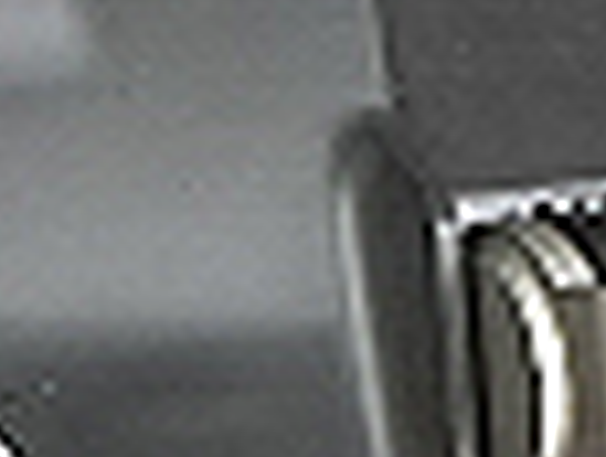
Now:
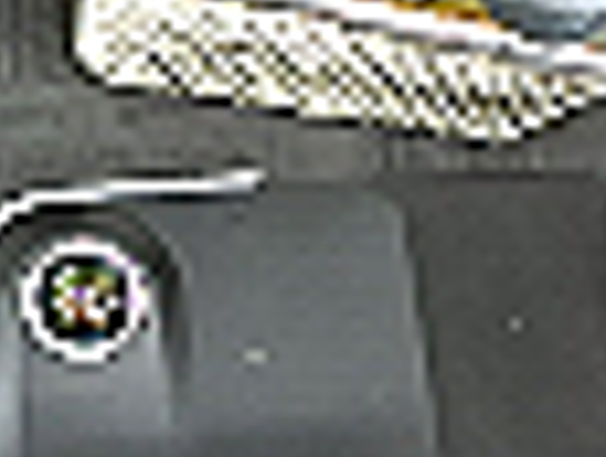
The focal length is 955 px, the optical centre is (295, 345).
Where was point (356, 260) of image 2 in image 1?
out of view
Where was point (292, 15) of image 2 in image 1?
out of view
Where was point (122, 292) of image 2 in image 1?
out of view
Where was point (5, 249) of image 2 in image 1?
out of view
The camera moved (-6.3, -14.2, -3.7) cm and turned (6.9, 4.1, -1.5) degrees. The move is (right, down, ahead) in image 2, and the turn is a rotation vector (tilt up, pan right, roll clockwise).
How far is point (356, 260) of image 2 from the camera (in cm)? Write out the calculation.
Match in image 1: out of view, so can't triangulate
Depth ≈ 48.8 cm
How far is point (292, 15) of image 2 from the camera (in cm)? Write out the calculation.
Match in image 1: out of view, so can't triangulate
Depth ≈ 60.3 cm
